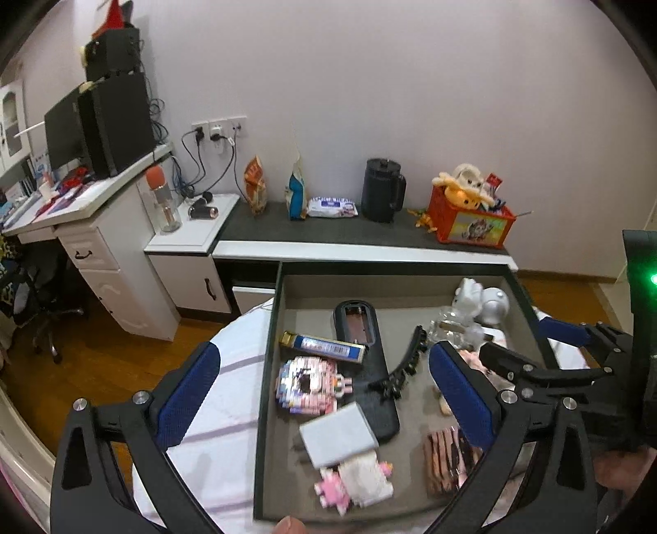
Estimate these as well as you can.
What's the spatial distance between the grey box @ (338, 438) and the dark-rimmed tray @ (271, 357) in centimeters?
8.2

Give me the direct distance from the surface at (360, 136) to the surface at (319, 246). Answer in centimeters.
45.8

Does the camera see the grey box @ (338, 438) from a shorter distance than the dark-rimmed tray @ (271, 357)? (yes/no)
yes

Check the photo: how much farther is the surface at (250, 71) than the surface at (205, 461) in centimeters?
53.5

